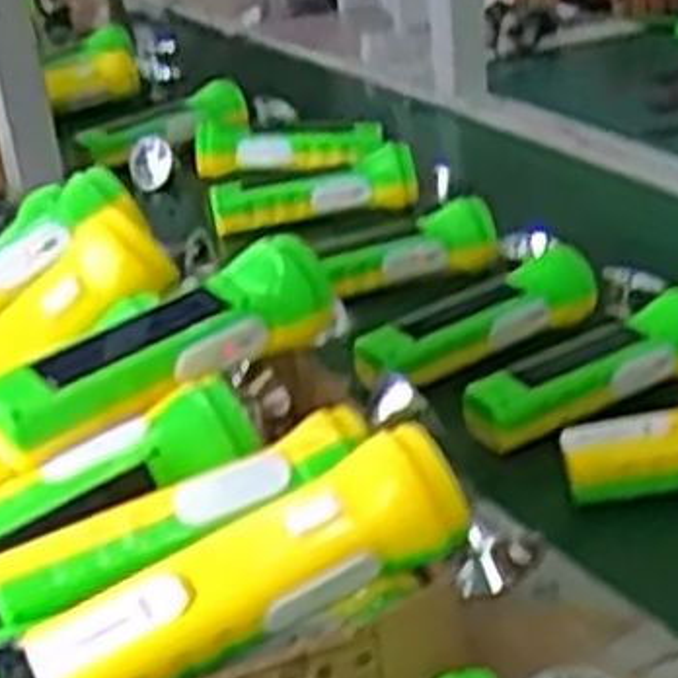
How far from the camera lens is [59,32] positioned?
1921 mm

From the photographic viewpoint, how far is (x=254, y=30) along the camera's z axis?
73.01 inches

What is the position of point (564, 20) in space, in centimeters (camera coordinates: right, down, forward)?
(26.3, -37.0, 166.8)

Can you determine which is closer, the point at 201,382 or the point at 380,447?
the point at 380,447

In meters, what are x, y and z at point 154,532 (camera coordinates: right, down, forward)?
(-0.073, 0.078, 0.573)

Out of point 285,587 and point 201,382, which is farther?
point 201,382

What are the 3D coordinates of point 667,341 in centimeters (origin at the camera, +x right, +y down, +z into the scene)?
(19.1, 0.1, 81.5)

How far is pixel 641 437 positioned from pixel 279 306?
201 mm

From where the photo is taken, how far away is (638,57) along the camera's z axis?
154.0 centimetres

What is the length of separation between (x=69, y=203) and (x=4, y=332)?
0.323 feet

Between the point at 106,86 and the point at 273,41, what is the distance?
0.388 m

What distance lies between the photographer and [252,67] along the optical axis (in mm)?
1909

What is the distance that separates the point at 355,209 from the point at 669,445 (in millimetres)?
484

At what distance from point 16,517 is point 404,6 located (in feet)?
3.580

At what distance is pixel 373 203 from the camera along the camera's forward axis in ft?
3.748

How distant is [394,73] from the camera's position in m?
1.618

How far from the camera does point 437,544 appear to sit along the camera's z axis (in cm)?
53.3

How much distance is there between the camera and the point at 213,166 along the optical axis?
1265mm

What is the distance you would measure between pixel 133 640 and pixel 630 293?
0.515m

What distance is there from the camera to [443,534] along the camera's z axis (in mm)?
533
